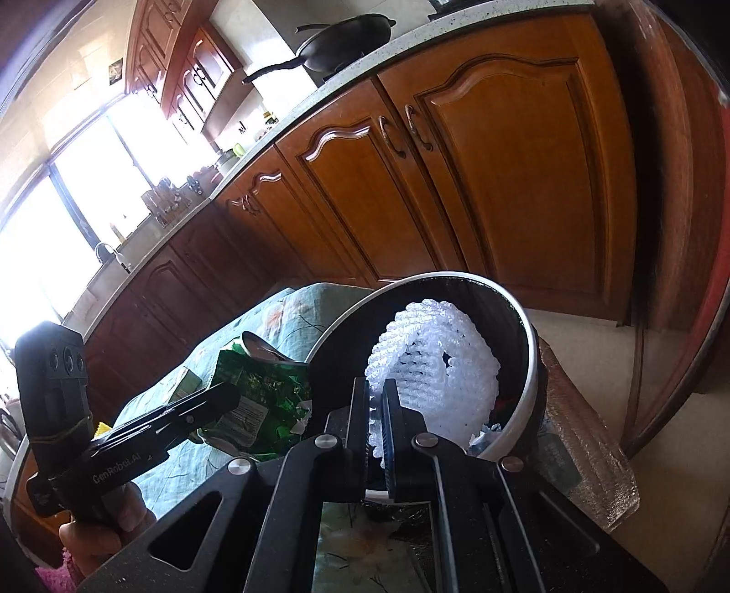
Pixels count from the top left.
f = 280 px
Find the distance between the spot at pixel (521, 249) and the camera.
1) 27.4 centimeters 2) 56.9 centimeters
2
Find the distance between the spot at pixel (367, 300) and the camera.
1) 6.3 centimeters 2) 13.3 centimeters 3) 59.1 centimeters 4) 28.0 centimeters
4
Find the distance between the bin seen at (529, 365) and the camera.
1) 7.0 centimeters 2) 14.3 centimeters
2
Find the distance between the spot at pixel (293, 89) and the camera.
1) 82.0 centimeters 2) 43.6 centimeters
1
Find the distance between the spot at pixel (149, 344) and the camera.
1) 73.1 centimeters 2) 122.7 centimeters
2
